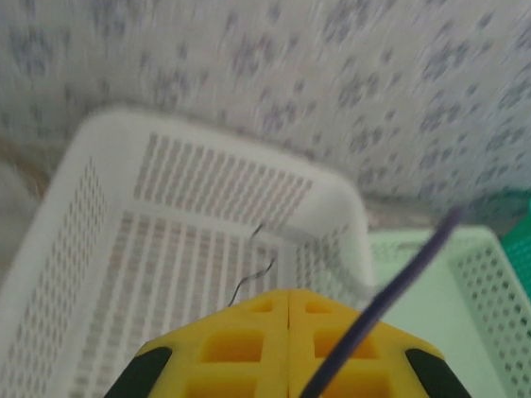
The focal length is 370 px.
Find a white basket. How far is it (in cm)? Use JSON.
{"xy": [136, 249], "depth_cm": 35.2}
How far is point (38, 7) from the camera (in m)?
0.279
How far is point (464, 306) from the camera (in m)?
0.503
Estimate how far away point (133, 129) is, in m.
0.312
